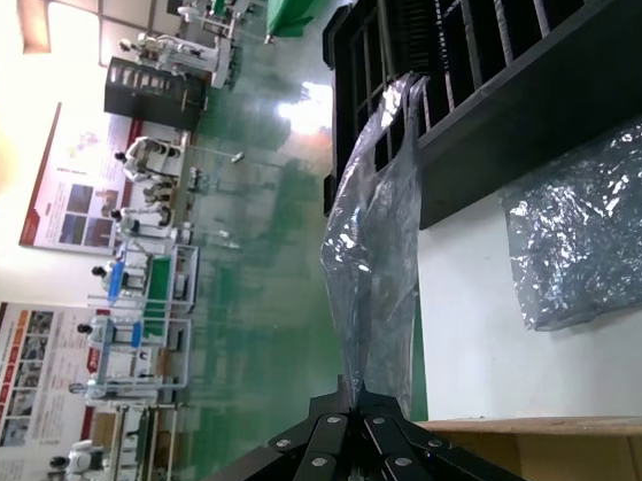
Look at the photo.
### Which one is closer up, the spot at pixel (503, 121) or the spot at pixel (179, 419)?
spot at pixel (503, 121)

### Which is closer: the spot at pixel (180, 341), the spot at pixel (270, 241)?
spot at pixel (270, 241)

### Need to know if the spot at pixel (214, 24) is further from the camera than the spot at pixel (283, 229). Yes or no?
yes

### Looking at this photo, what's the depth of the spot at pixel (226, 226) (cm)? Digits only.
559

